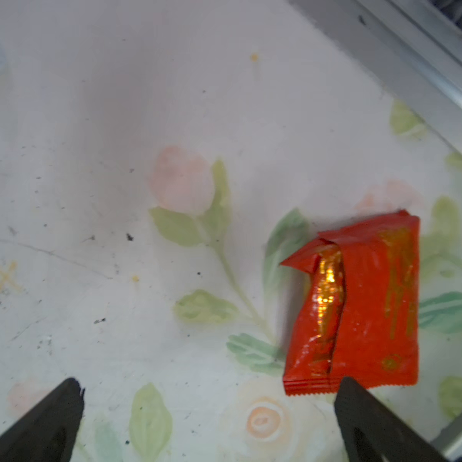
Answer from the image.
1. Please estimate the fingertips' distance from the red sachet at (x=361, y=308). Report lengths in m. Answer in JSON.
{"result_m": 0.098}
